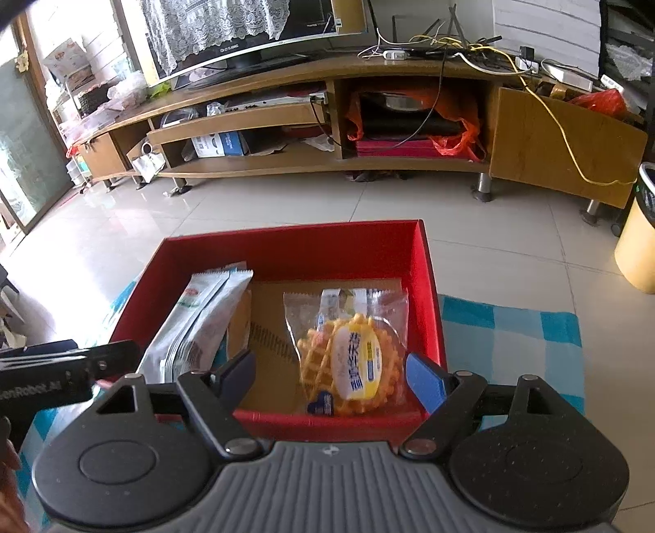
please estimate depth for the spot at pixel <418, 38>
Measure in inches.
27 inches.
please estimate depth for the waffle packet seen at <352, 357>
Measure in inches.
9 inches.
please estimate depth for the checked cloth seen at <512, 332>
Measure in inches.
10 inches.
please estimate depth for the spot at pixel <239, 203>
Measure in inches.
38 inches.
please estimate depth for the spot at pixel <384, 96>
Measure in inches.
27 inches.
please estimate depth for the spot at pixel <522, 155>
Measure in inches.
22 inches.
